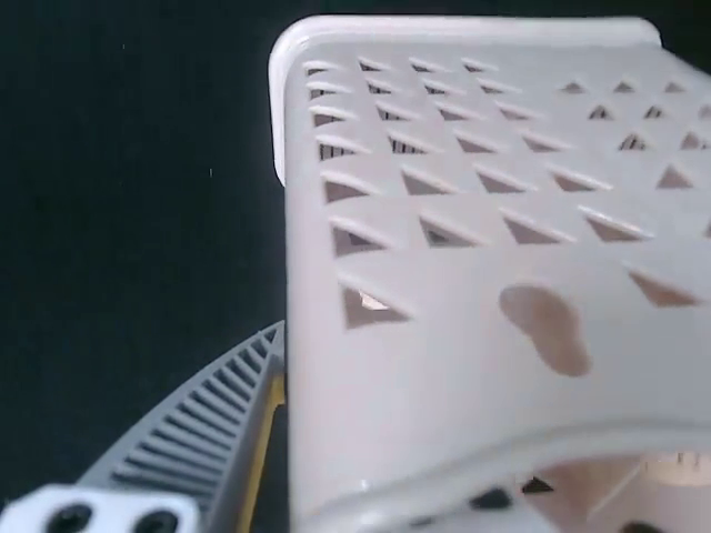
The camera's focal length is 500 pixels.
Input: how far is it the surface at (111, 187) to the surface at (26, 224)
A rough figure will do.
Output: 4 centimeters.
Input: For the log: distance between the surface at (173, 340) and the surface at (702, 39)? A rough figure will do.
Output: 27 centimeters.
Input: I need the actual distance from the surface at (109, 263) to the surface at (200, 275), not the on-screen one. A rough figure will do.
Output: 4 centimeters.
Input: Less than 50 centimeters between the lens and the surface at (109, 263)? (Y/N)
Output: Y.
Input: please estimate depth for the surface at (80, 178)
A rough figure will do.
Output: 22 centimeters.
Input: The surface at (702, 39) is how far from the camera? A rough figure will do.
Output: 21 centimeters.
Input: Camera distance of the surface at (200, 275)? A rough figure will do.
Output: 23 centimeters.
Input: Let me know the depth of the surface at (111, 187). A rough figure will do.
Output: 23 centimeters.
